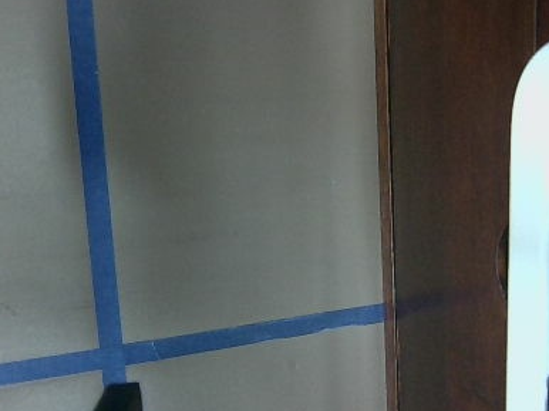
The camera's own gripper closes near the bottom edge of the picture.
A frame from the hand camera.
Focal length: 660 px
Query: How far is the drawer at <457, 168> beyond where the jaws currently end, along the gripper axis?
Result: approx. 3.8 inches
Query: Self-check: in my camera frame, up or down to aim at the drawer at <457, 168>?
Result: up
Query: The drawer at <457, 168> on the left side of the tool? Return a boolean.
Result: false
